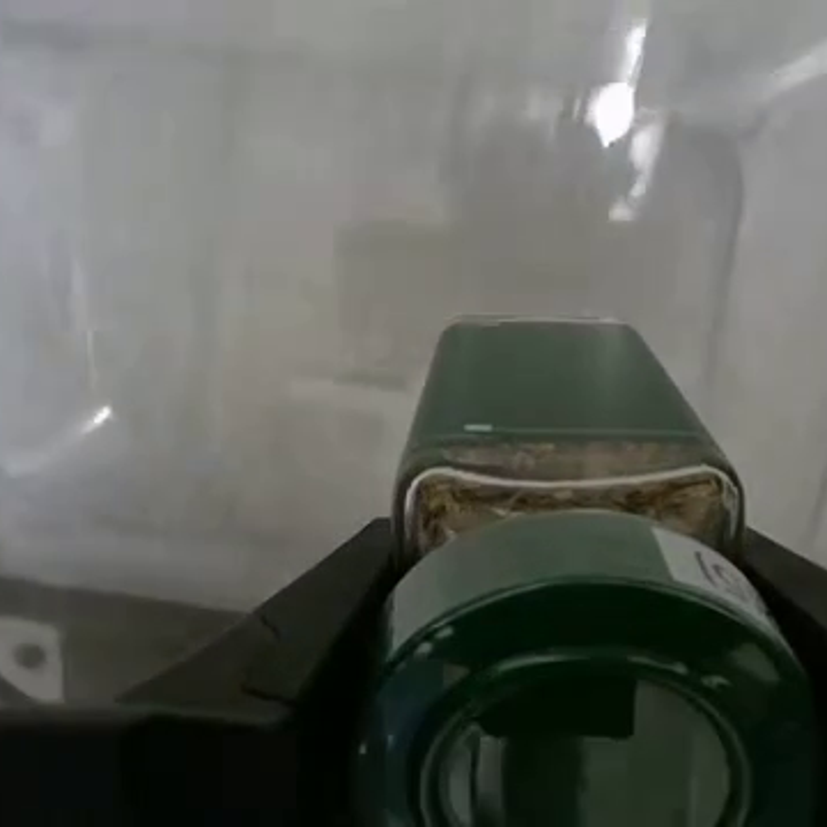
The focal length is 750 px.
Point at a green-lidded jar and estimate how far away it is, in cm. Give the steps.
Pixel: (596, 699)
Endpoints: (380, 668), (800, 668)
Apparent size = 800 - 380 = 420 px
Physical size: about 3.7 cm
Distance from the camera = focal length * physical size / apparent size = 750 * 3.7 / 420 = 6.6 cm
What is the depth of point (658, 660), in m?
0.064
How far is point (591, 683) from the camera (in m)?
0.064
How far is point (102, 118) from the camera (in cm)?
19.9
